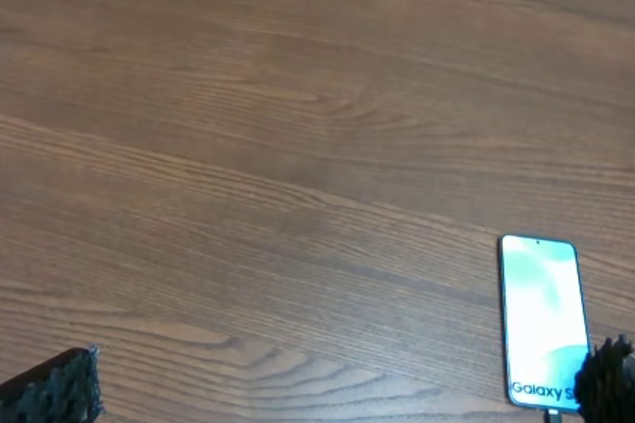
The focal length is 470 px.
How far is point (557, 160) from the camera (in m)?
0.522
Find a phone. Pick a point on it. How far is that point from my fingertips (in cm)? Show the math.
Where the fingertips would meet: at (322, 375), depth: about 9.5 cm
Phone: at (539, 272), depth: about 44.7 cm
Forward = object depth - fingertip depth = 44.7 - 9.5 = 35.2 cm
Right of the fingertips: about 20.3 cm
Down from the fingertips: about 2.7 cm
Total distance = sqrt(forward^2 + right^2 + down^2) = sqrt(35.2^2 + 20.3^2 + 2.7^2) = 40.7 cm
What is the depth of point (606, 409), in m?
0.082
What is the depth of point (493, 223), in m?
0.478
